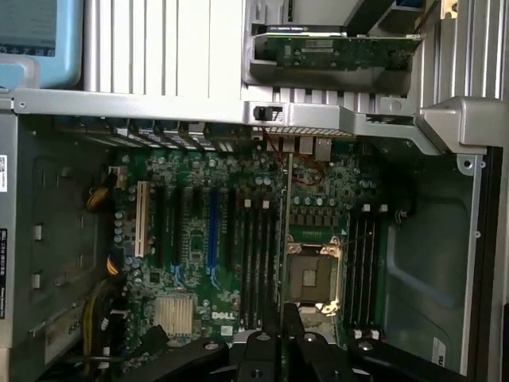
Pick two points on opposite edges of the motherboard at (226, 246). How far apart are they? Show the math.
Real size ≈ 29.8 cm
Edge pixels: (121, 251), (374, 241)
Size in the image = √((374 − 121)² + (251 − 241)²) = 253 px
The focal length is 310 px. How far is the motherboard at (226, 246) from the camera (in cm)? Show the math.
Distance = focal length × real size ÷ size in the image = 310 × 29.8 ÷ 253 = 36.5 cm
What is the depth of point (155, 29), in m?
0.379
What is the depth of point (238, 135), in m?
0.261
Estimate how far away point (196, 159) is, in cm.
36.6
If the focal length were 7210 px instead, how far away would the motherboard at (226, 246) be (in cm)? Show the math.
Distance = focal length × real size ÷ size in the image = 7210 × 29.8 ÷ 253 = 849.2 cm
